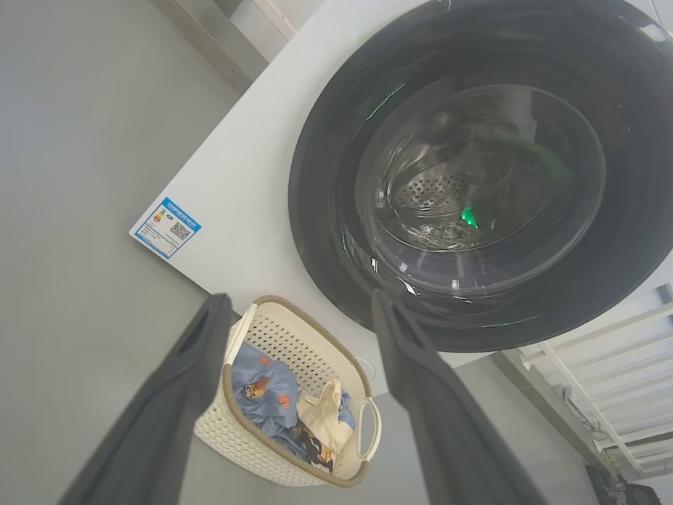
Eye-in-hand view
the blue label sticker at [168, 228] width, estimated (centimeters): 6
the blue label sticker at [168, 228] observed depth (centimeters): 54
